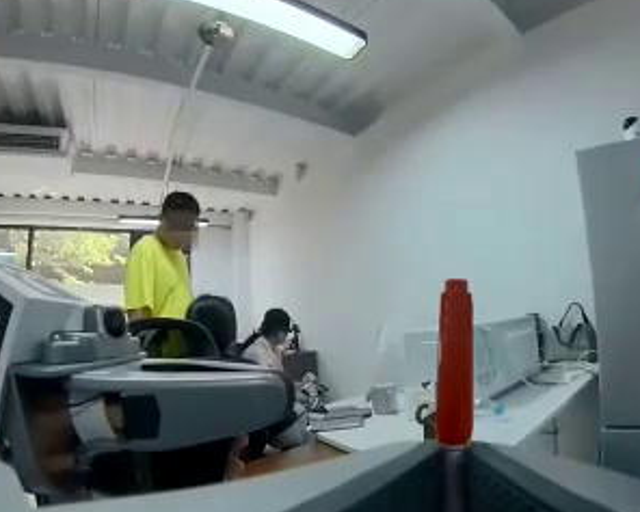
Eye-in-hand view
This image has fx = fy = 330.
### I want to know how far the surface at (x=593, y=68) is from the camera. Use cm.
roughly 113.7 centimetres

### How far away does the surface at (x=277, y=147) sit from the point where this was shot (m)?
roughly 3.646 metres

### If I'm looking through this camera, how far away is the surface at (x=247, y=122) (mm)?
roughly 3169 millimetres

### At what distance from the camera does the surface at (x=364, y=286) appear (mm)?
roughly 2715 millimetres

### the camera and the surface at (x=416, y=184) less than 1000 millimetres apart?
no

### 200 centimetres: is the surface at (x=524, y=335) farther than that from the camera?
no

